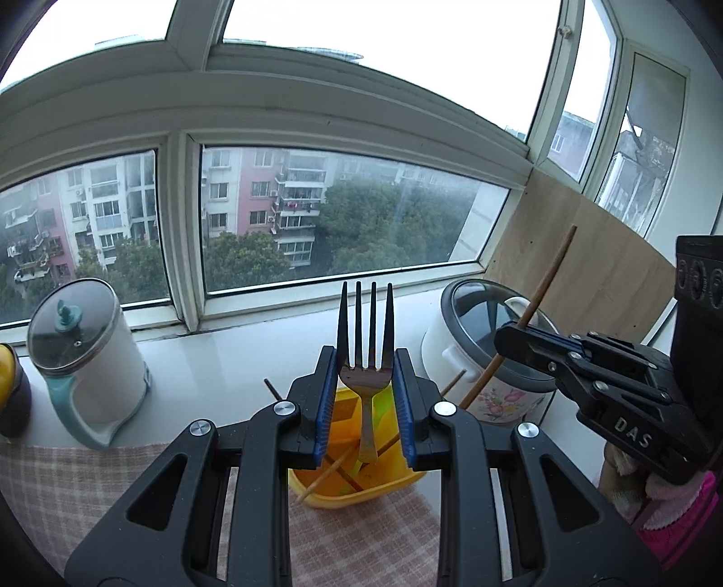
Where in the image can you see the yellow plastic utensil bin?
(362, 490)

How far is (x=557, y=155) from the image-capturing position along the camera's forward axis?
2.565ft

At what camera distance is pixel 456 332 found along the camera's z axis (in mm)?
385

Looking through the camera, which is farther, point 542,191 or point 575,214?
point 542,191

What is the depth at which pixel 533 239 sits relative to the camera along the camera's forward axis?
704mm

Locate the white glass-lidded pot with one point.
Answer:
(479, 357)

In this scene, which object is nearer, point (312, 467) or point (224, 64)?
point (312, 467)

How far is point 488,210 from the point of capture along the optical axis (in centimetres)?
78.4

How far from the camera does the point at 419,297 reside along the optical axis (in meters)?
0.702

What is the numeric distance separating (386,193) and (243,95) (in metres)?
0.358

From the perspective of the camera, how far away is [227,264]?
468mm

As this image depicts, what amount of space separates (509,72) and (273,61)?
604 mm

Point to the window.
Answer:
(344, 217)

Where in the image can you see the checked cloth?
[91, 488]

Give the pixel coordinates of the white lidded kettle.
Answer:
[86,357]

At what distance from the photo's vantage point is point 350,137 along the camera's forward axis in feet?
1.216

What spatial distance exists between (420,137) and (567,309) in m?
0.640

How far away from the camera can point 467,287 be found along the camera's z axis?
0.492 metres

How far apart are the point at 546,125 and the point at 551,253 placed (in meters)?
0.397

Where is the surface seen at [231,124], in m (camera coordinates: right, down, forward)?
(-0.162, -0.198, 0.274)

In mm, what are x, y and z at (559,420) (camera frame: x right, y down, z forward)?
(437, 301, 449)
